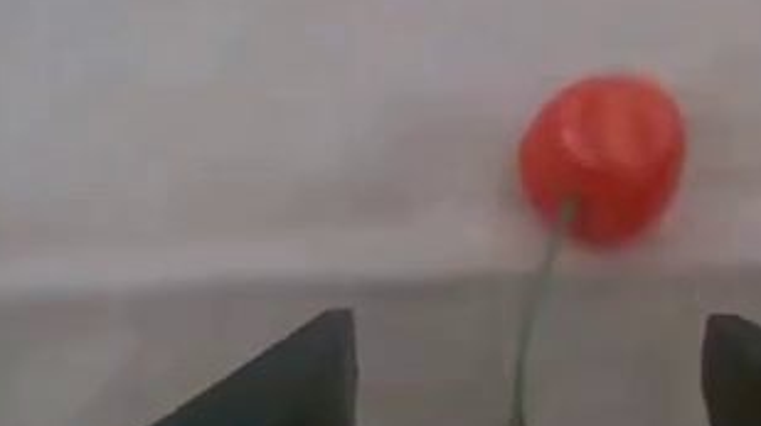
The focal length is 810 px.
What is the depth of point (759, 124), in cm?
14.0
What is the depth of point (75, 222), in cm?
12.3
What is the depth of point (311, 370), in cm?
8.6
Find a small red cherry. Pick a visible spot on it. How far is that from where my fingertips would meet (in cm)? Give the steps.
Where the fingertips would meet: at (536, 367), depth ≈ 10.9 cm
Small red cherry: at (599, 158), depth ≈ 11.7 cm
Forward = object depth - fingertip depth = 11.7 - 10.9 = 0.8 cm
Right of the fingertips ≈ 1.0 cm
Down from the fingertips ≈ -2.9 cm
Distance = √(forward² + right² + down²) = √(0.8² + 1.0² + (-2.9)²) = 3.2 cm
